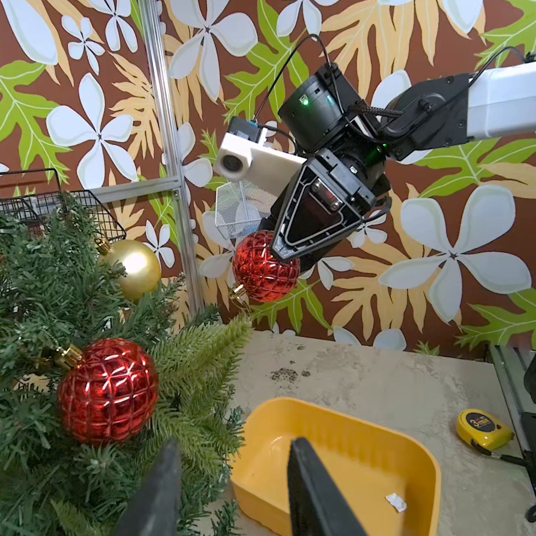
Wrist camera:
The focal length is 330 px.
Would shoving the gold ball leftward bring it closer to the middle of the picture?
no

If the two were slid sideways, each keeping its distance from the camera, until they overlapped in the picture, which of the faceted red ornament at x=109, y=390 or the gold ball would be partly hidden?
the gold ball

Pulling the faceted red ornament toward the side edge of the photo it's closest to: right or left?
left

To approach the faceted red ornament from its side facing away from the gripper, should you come in from the right or left, in the camera's view?
left

If y counts upward from the bottom of the image, does max(y of the gold ball, y of the faceted red ornament) equal the y of the gold ball?
yes

If the image is split into two equal columns numbered 0 and 1 from the right, which holds the gold ball, column 0 or column 1?
column 1

